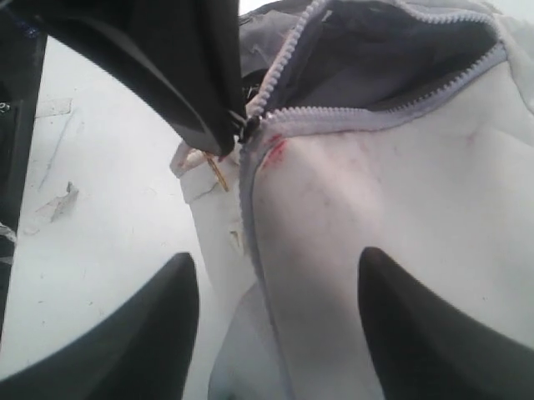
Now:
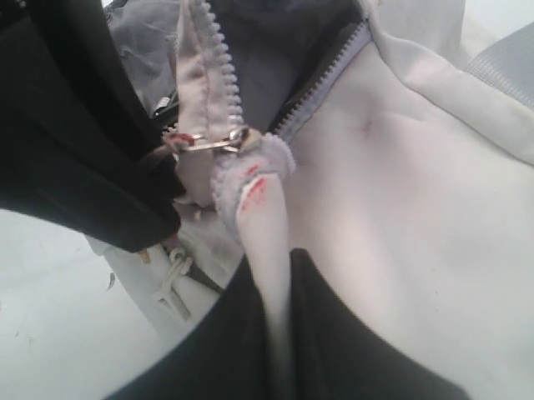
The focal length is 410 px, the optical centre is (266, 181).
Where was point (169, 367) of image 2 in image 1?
on the gripper
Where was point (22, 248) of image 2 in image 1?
[116, 230]
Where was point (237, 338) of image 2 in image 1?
on the gripper
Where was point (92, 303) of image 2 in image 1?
hidden
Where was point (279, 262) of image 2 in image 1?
moved
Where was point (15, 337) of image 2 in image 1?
[87, 308]
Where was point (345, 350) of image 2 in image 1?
on the gripper
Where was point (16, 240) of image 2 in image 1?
[112, 221]
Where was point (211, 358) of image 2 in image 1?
on the gripper
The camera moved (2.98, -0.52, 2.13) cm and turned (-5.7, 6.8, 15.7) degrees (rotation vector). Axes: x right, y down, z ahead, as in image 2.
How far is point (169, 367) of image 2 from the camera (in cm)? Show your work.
In image 1: it moves with the camera, so can't triangulate
Depth ~ 6.6 cm
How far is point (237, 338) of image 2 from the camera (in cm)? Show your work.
In image 1: it moves with the camera, so can't triangulate
Depth ~ 7.5 cm
